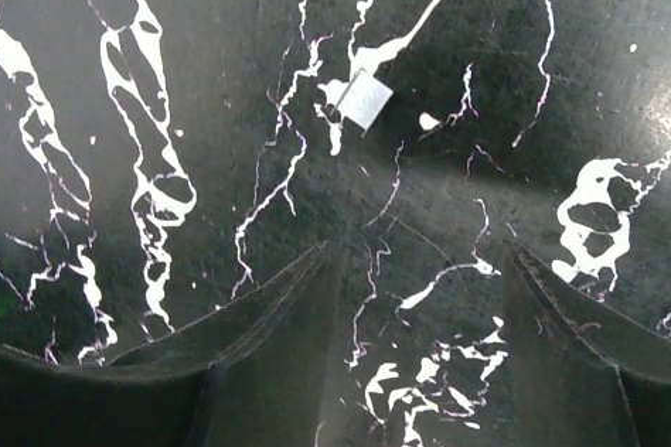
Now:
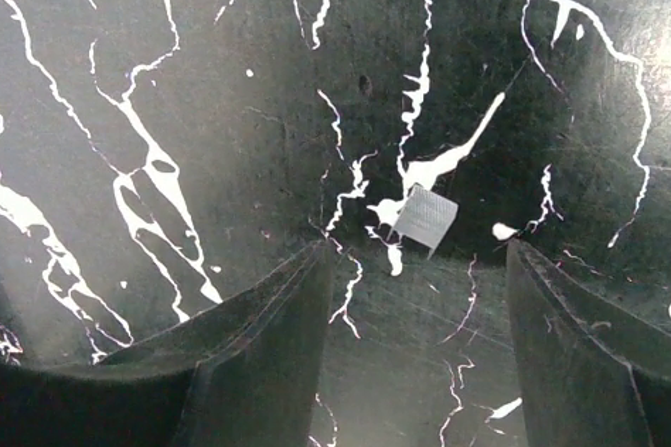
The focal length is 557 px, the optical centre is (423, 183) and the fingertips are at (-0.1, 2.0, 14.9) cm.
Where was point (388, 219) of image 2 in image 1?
[334, 99]
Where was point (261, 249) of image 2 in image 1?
[221, 117]
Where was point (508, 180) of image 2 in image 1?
[437, 74]
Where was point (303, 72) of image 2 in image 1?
out of view
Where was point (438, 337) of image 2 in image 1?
[362, 220]
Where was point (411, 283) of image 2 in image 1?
[346, 164]
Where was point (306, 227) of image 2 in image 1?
[264, 99]
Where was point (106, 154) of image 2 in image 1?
[100, 10]
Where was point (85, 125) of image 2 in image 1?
out of view
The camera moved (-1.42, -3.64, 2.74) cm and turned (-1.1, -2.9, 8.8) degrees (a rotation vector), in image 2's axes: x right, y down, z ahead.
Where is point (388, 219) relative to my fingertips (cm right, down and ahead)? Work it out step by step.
Match in image 1: (334, 99)
Lens distortion: small
Corrected for the turn = (334, 99) rotated by (1.1, 2.9, -8.8) degrees = (350, 101)
Shift in y = 101 - 219 = -118 px
Pixels from centre = 101 - 183 = -82 px
Depth = (focal length * move down - pixels from centre * move ahead) / shift = (557 * (-3.64) - (-82) * 2.74) / (-118) = (-2027.48 - (-224.68)) / (-118) = -1802.8 / (-118) = 15.3 cm
Right of the camera = (x - centre x) * depth / focal length = (388 - 423) * 15.3 / 557 = -1.0 cm
Down from the camera = (y - centre y) * depth / focal length = (219 - 183) * 15.3 / 557 = 1.0 cm
From the fingertips = (right, down, depth) - fingertips = (-1.0, 1.0, 15.3) - (-0.1, 2.0, 14.9) = (-0.9, -1.0, 0.4) cm
Would the fingertips close on that exact spot? maybe
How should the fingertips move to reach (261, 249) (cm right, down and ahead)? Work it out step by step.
Match in image 1: (221, 117)
Lens distortion: small
Corrected for the turn = (221, 117) rotated by (1.1, 2.9, -8.8) degrees = (244, 136)
Shift in y = 136 - 249 = -113 px
Pixels from centre = 136 - 183 = -47 px
Depth = (focal length * move down - pixels from centre * move ahead) / shift = (557 * (-3.64) - (-47) * 2.74) / (-113) = (-2027.48 - (-128.78)) / (-113) = -1898.7 / (-113) = 16.8 cm
Right of the camera = (x - centre x) * depth / focal length = (261 - 423) * 16.8 / 557 = -4.9 cm
Down from the camera = (y - centre y) * depth / focal length = (249 - 183) * 16.8 / 557 = 2.0 cm
From the fingertips = (right, down, depth) - fingertips = (-4.9, 2.0, 16.8) - (-0.1, 2.0, 14.9) = (-4.8, 0.0, 1.9) cm
Would the fingertips close on that exact spot? maybe
